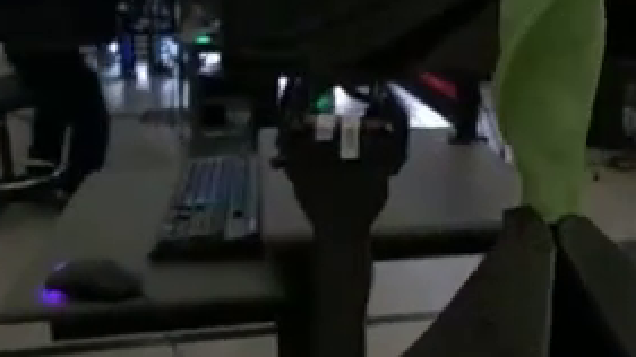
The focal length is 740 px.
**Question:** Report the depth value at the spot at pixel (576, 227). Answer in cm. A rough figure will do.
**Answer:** The depth is 10 centimeters.

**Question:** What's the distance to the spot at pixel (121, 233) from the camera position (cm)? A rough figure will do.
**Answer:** It's about 121 centimeters away.

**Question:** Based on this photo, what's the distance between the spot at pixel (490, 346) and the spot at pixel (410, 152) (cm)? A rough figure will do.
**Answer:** The distance is about 137 centimeters.

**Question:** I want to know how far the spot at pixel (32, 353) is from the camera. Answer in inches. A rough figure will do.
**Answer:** Somewhere near 108 inches.

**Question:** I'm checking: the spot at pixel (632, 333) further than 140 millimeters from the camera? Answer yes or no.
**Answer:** No.

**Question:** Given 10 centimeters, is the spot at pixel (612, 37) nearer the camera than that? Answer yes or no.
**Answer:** No.

